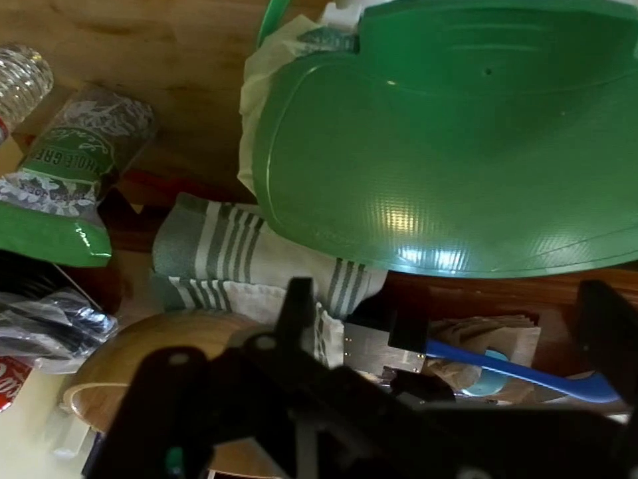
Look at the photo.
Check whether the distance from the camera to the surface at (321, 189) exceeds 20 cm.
Yes.
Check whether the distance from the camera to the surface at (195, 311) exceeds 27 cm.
Yes.
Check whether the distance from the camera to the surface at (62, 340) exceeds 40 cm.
Yes.
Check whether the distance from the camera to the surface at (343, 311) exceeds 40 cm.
Yes.
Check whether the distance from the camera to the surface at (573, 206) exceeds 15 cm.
Yes.
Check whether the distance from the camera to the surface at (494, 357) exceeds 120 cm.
No.
